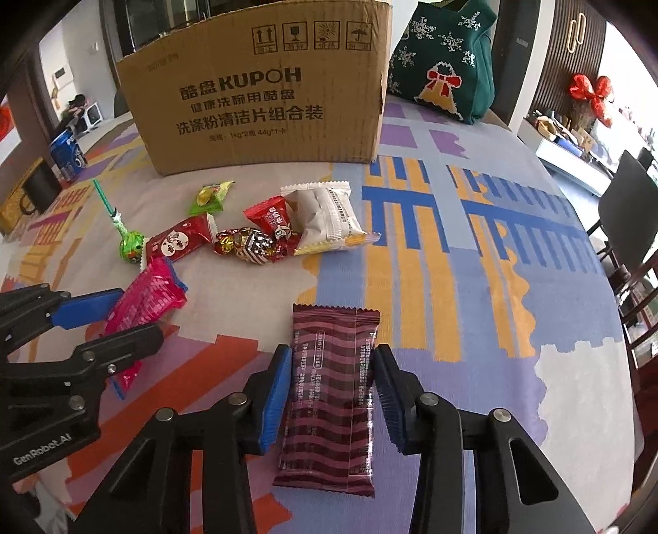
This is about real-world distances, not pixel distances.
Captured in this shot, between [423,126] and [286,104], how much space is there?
197 millimetres

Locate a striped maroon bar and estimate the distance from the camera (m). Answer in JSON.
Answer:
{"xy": [329, 394], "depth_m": 0.109}

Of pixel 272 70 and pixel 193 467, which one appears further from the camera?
pixel 272 70

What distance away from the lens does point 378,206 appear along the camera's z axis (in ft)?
0.602

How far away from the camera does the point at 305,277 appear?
0.151 m

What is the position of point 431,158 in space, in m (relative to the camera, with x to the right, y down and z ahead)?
(0.102, -0.129, 0.225)

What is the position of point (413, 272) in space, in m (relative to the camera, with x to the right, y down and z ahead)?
(0.050, -0.006, 0.153)

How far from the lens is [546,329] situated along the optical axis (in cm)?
13.0

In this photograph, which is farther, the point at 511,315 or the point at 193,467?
the point at 511,315

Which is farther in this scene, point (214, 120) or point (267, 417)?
point (214, 120)

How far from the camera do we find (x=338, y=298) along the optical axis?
144 mm

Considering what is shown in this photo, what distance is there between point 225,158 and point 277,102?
0.261ft

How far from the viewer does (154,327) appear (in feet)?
0.347

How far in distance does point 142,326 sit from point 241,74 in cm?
18.1

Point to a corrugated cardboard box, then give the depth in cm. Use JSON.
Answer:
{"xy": [263, 90], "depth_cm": 14.6}

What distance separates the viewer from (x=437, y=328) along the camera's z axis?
0.439 ft

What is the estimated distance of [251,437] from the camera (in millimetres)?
63

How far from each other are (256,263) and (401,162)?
0.167 meters

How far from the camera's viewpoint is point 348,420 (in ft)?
0.337
